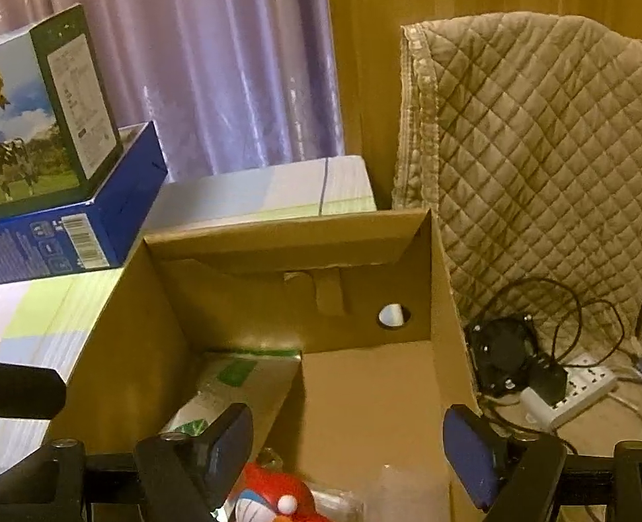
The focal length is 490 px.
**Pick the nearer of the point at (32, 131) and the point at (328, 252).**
The point at (328, 252).

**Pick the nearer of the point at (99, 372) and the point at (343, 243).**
The point at (99, 372).

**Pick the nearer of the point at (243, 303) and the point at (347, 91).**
The point at (243, 303).

